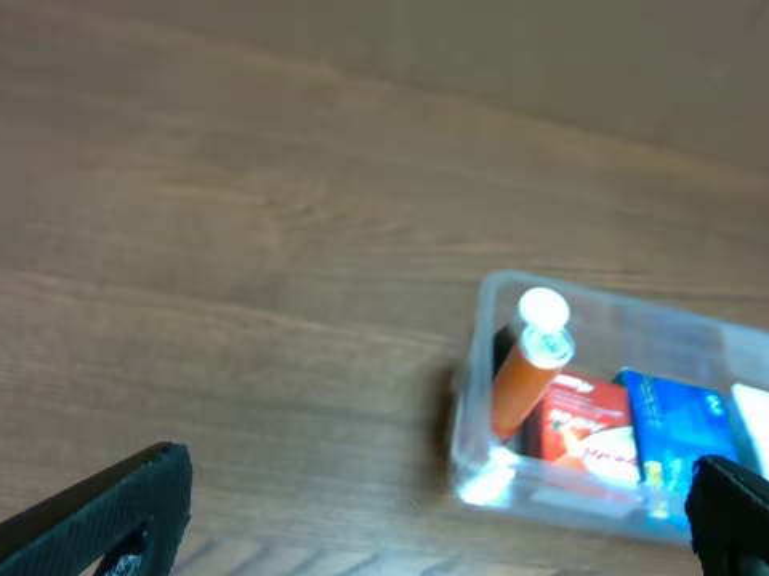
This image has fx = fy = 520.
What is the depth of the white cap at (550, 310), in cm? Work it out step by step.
True size ≈ 3.0 cm
Endpoints: (519, 300), (568, 316)
Apparent size = √((568 - 519)² + (316 - 300)²) = 52 px
Distance = focal length × true size / apparent size = 520 × 3.0 / 52 = 30.0 cm
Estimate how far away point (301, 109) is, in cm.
55.9
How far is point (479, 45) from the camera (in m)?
0.602
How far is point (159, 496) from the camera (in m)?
0.085
